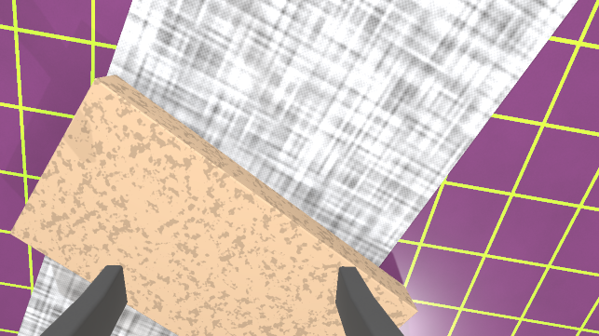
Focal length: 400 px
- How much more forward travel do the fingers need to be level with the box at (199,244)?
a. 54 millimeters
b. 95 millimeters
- a
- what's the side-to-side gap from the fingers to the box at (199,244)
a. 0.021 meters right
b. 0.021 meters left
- b
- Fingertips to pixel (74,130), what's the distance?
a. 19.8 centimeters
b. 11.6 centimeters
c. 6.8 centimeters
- b
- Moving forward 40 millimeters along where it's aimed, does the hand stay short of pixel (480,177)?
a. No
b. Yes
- b
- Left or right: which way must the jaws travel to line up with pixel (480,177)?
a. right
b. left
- a
